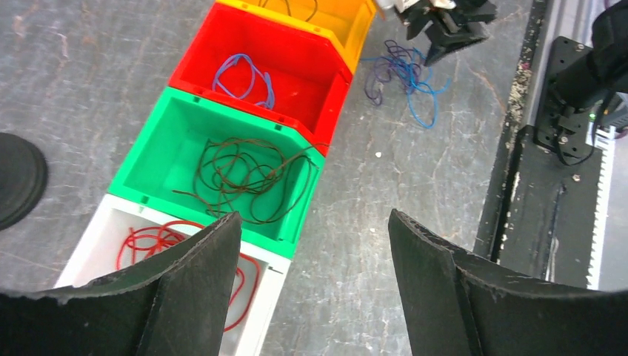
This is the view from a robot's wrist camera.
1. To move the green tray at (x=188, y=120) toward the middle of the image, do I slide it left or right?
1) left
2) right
2
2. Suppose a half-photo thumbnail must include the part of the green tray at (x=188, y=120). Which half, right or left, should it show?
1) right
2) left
2
